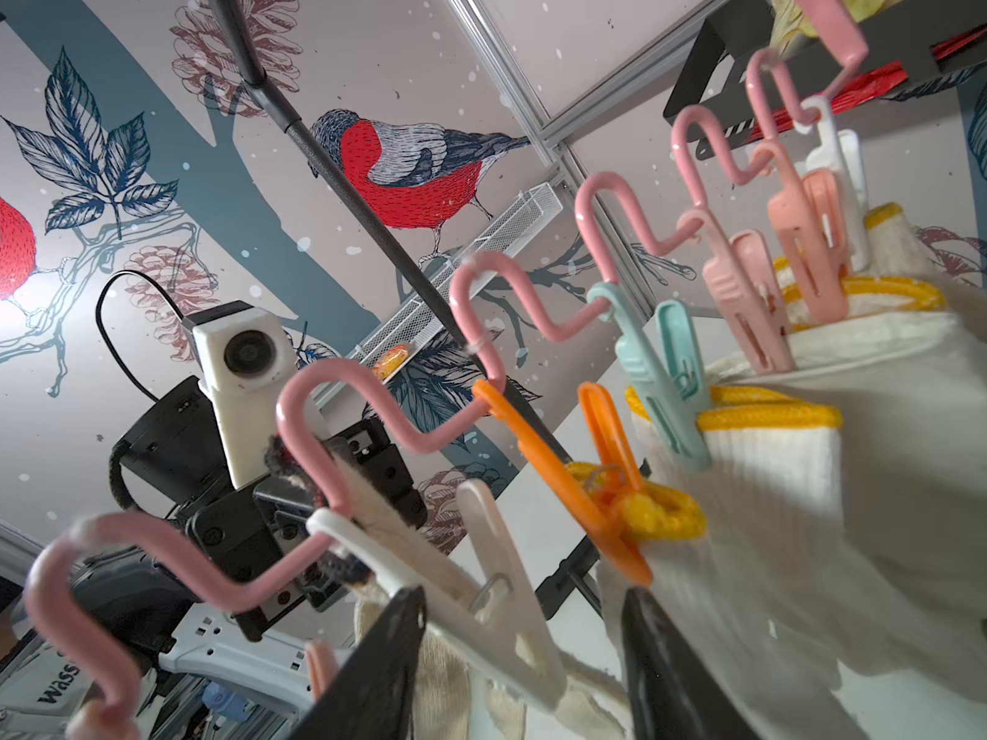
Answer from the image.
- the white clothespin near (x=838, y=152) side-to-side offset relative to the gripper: 141 millimeters right
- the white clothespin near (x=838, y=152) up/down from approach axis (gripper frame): 85 millimeters up
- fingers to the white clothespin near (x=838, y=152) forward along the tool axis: 143 millimeters
